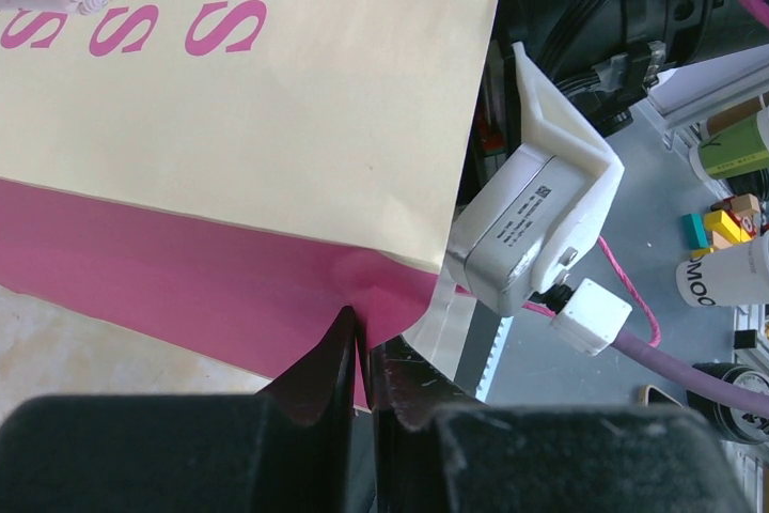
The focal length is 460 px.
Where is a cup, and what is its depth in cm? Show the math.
Location: (753, 273)
Edge pixels: (742, 244), (742, 304)
Apparent size = 304 - 244 = 60 px
Physical size ~ 7.3 cm
Depth = focal length * physical size / apparent size = 460 * 7.3 / 60 = 56.0 cm
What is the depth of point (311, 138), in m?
0.099
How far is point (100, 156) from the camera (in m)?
0.108
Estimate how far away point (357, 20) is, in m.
0.105
